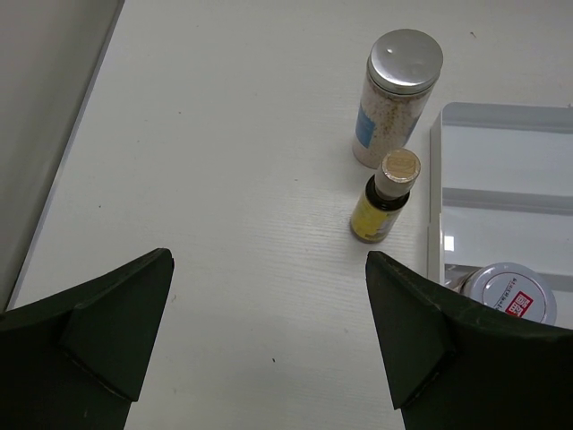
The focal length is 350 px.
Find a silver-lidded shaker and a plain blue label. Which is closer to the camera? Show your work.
Silver-lidded shaker: pixel (405, 63), depth ≈ 27.6 cm
Plain blue label: pixel (364, 124), depth ≈ 34.5 cm
Compare the depths: 27.6 < 34.5
Closer: silver-lidded shaker
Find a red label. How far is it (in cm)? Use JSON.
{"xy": [522, 300], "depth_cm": 26.0}
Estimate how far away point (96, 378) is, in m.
0.091
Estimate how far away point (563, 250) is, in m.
0.357
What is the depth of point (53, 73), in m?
0.490
